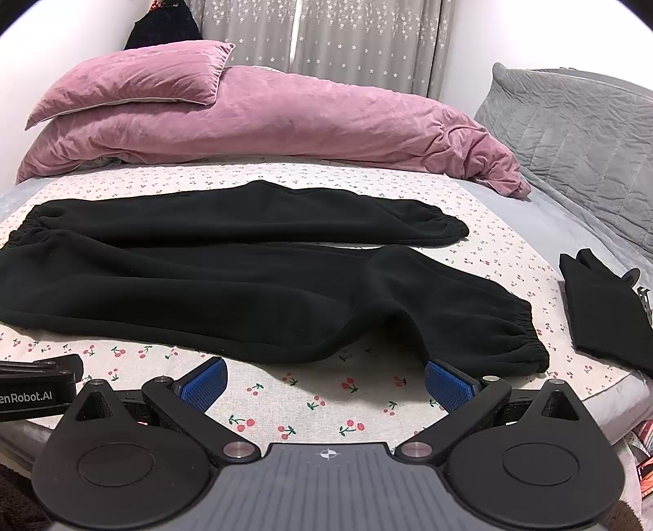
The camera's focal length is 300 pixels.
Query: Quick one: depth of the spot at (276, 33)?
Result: 68.0 inches
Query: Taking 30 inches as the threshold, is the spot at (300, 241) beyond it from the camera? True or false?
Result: false
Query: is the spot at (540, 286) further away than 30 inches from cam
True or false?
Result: false
